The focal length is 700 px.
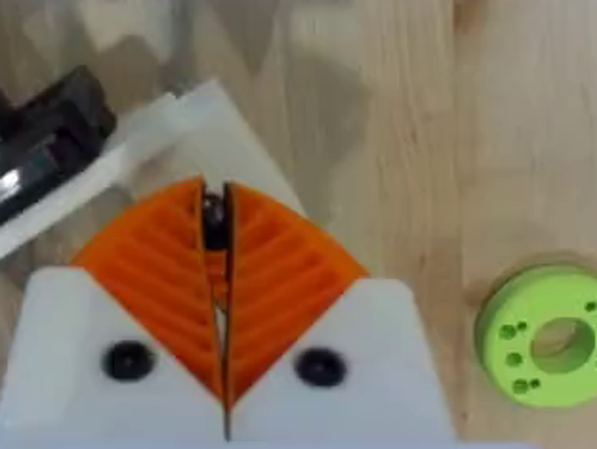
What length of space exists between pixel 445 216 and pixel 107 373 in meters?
0.306

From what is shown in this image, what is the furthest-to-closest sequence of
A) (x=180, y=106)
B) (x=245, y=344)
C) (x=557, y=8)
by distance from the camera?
(x=557, y=8), (x=180, y=106), (x=245, y=344)

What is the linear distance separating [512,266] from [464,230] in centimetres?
3.9

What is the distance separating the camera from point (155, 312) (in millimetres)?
155

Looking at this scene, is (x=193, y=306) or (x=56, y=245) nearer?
(x=193, y=306)

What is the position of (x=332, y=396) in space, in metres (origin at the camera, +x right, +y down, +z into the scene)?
(0.006, 0.032, 0.134)

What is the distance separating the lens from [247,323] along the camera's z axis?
0.159 m

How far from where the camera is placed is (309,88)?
0.377m

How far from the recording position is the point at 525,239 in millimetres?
425

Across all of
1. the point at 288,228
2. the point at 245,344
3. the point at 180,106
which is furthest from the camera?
the point at 180,106

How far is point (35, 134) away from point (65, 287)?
1.93 inches

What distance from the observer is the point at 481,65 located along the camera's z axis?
15.11 inches

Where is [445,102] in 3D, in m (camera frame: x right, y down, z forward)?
(0.079, -0.067, 0.389)

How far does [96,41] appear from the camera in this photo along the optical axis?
35.3 cm

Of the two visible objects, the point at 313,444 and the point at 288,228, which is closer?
the point at 313,444

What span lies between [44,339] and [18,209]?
0.059 m

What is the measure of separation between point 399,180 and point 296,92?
0.256ft

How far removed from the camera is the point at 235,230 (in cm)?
17.6

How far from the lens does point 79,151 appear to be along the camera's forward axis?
0.183 m

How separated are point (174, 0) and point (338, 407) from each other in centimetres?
27.5

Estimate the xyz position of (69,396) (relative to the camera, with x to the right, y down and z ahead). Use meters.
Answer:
(-0.043, 0.032, 0.128)

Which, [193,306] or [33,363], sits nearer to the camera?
[33,363]

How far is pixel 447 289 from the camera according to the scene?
43.1 cm
